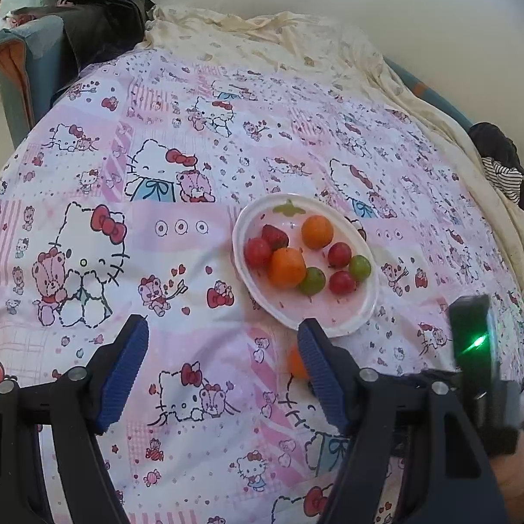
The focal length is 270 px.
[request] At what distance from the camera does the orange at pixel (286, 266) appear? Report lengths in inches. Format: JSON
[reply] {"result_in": 10.6}
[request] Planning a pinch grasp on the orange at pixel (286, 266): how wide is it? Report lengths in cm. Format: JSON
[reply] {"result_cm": 4.0}
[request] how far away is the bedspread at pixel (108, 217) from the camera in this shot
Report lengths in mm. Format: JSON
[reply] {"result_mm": 260}
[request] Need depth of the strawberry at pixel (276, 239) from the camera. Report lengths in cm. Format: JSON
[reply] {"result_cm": 29.6}
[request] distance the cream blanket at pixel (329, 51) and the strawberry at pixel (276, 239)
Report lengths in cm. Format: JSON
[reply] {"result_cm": 132.9}
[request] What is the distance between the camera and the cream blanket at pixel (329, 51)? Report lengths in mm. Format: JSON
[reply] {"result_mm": 1000}
